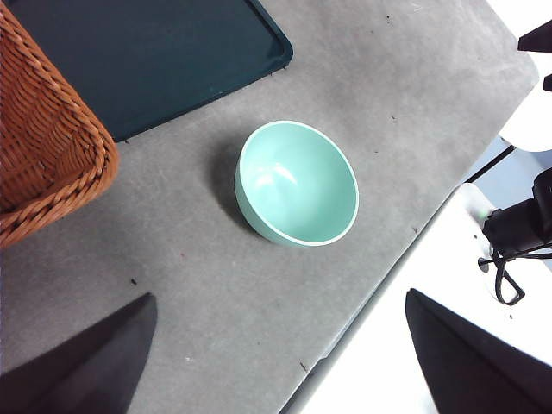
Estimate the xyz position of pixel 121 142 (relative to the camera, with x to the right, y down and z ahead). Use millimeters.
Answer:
(-138, -56, 337)

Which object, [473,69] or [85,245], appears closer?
[85,245]

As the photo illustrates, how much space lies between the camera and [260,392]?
313 mm

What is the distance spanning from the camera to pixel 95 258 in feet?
0.966

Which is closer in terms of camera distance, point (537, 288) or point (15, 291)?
point (15, 291)

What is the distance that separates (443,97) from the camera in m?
0.604

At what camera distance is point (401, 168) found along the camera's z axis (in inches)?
19.54

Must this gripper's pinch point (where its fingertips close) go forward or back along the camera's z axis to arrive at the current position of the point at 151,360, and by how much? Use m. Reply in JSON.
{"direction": "forward", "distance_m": 0.163}

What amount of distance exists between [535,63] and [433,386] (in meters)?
0.944

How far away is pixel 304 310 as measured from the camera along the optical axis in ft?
1.178

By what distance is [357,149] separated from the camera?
0.473m

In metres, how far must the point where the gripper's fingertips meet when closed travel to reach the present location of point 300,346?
0.240

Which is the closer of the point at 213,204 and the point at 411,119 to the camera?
the point at 213,204

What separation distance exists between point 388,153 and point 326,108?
0.099 m

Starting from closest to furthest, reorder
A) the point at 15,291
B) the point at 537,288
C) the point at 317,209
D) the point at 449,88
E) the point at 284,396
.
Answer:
the point at 15,291 < the point at 284,396 < the point at 317,209 < the point at 537,288 < the point at 449,88

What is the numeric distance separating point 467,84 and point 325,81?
12.00 inches

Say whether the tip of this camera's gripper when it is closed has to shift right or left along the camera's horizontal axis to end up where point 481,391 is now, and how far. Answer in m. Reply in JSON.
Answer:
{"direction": "right", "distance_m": 0.041}

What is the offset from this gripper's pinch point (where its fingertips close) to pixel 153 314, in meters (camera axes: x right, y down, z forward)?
(-0.041, 0.004, -0.001)

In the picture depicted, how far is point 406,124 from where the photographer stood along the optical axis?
53.6cm

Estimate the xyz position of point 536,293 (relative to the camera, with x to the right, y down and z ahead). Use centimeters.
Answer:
(33.7, 11.5, 52.4)

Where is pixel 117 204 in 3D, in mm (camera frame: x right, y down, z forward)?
(-133, -2, 316)

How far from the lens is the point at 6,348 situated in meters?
0.250

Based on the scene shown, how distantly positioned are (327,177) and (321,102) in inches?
4.96

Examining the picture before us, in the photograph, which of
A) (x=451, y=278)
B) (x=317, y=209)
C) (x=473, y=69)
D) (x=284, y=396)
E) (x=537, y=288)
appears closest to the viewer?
(x=284, y=396)

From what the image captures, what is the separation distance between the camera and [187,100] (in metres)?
0.380

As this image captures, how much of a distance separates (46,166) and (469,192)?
49.7 centimetres

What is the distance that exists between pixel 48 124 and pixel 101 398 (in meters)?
0.245
